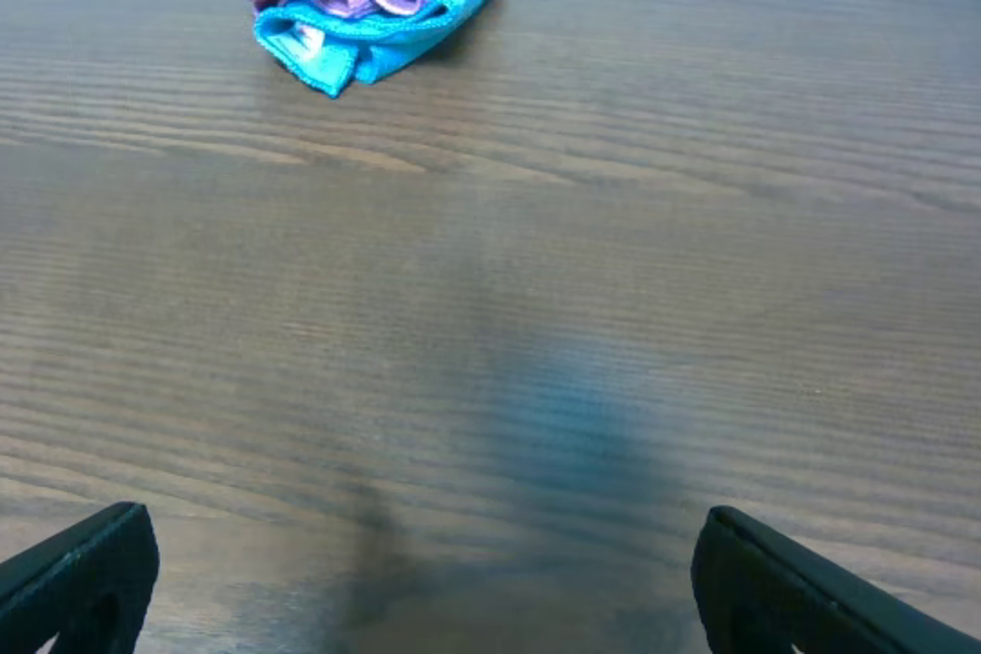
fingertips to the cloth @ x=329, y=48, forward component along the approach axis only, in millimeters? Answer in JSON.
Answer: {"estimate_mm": 290}
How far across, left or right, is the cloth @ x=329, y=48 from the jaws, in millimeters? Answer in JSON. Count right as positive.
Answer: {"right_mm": -50}
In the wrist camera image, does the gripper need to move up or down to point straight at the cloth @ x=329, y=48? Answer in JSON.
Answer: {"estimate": "up"}
